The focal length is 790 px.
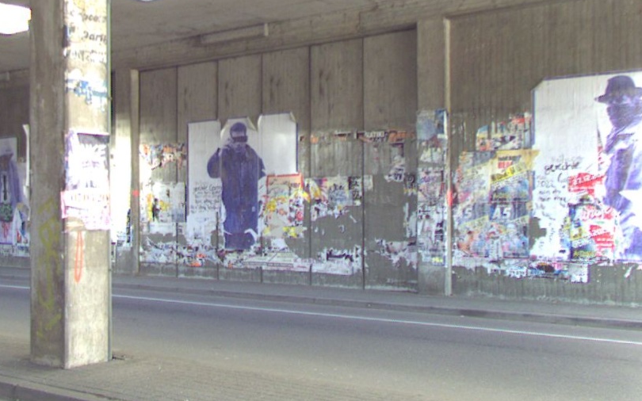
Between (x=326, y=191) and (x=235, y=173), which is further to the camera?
(x=235, y=173)

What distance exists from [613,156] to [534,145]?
1103 millimetres

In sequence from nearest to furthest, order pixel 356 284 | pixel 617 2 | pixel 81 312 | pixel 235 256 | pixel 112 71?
pixel 81 312
pixel 112 71
pixel 617 2
pixel 356 284
pixel 235 256

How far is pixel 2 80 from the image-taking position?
1905cm

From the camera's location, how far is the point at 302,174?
15072 mm

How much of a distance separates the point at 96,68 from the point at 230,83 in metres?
9.38

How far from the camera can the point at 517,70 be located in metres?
13.1

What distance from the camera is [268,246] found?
15430 mm

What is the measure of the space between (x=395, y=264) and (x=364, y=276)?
629mm

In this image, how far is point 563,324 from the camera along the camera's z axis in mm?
11465

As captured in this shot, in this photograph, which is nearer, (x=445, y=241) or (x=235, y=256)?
(x=445, y=241)

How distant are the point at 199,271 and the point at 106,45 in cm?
998

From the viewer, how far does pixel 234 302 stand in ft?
43.9

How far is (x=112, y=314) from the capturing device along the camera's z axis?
6.79m

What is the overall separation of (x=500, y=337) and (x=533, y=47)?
5119mm

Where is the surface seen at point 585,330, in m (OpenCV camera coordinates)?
(3.22, 1.57, 10.64)

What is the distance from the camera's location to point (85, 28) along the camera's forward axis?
6.49 metres

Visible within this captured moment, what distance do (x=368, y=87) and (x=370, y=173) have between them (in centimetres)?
148

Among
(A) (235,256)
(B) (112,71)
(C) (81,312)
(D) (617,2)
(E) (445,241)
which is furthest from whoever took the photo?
(A) (235,256)

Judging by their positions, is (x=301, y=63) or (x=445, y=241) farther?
(x=301, y=63)

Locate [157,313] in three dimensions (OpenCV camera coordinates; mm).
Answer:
(-2408, 1627, 11464)

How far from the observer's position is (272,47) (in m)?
15.2

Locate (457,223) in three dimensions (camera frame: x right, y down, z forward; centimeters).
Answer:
(215, 37, 1349)
